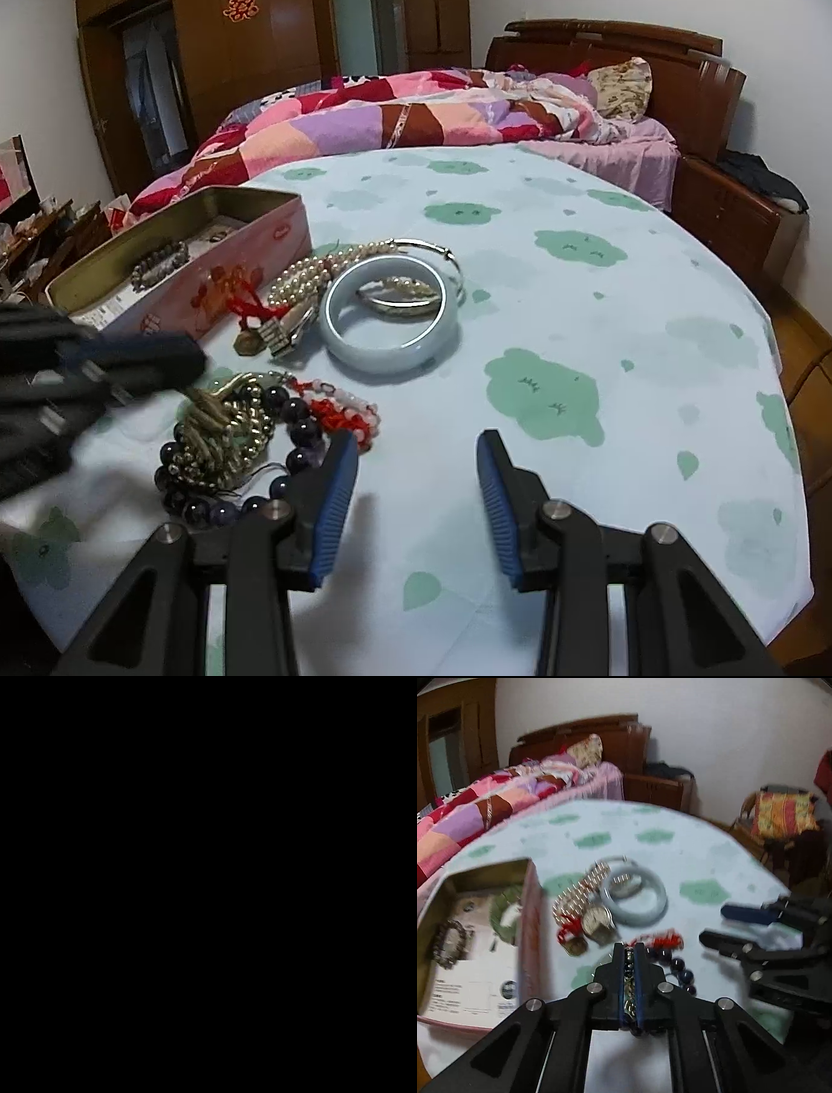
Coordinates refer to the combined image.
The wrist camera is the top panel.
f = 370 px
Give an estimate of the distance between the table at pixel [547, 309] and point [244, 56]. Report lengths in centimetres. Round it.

345

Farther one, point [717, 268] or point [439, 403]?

point [717, 268]

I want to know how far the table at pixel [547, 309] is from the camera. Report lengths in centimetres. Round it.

21

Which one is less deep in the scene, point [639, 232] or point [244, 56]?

point [639, 232]

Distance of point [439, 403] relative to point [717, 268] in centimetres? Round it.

25

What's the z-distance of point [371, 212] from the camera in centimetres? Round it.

32

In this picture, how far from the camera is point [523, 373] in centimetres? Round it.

17

